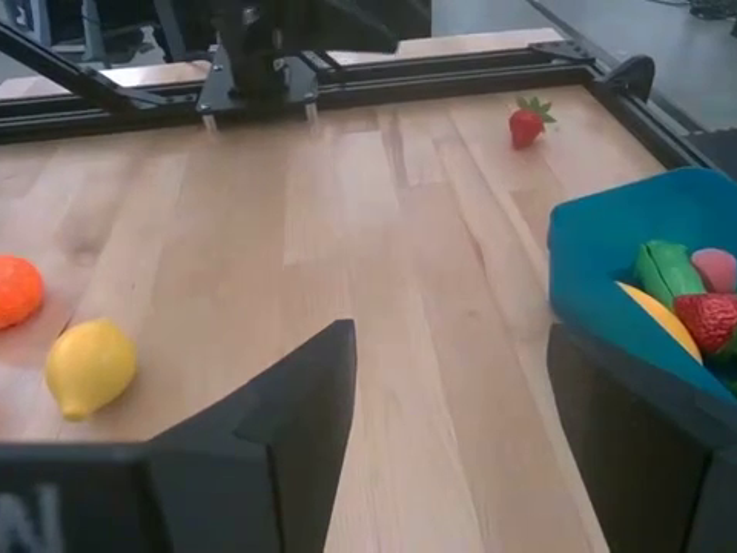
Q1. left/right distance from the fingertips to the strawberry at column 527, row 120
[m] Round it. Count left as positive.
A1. -0.10

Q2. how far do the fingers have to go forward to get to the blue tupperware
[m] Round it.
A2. 0.23

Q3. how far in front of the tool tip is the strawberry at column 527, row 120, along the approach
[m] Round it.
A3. 0.39

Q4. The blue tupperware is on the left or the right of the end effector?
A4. right

